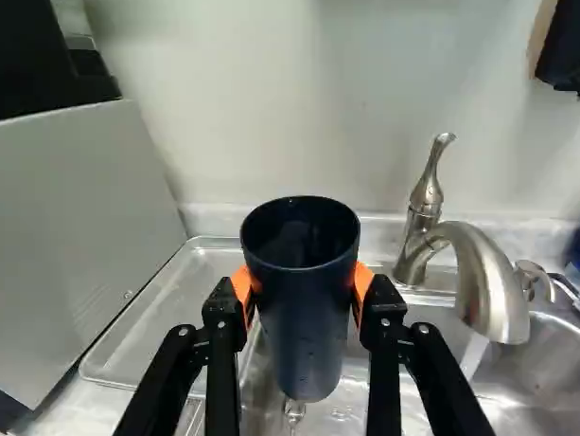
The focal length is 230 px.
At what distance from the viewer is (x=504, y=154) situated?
14.81 inches

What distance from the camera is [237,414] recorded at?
0.083 metres

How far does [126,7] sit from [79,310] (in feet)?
1.566

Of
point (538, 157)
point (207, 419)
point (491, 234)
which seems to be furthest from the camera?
point (491, 234)

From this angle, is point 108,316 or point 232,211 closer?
point 108,316

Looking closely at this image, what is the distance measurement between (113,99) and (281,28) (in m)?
0.286

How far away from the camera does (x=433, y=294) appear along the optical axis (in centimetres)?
39.0

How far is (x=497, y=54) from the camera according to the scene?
317mm

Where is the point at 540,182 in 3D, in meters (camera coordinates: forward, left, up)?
(0.384, -0.457, 0.065)

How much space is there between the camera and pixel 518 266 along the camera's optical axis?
1.183 feet

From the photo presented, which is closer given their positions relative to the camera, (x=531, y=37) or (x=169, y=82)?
(x=531, y=37)

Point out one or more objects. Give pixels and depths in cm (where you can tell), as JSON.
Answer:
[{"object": "metal tray", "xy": [160, 306], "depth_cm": 42.0}, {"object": "dark blue cup", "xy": [306, 330]}, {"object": "faucet", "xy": [486, 282], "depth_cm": 17.2}]

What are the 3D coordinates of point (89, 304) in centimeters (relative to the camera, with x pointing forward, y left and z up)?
(33.0, 28.7, -12.5)

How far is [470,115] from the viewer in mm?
361

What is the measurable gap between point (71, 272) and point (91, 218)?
76 millimetres

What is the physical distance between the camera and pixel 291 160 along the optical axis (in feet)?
1.503

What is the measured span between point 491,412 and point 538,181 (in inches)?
17.37

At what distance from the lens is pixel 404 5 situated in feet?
1.036
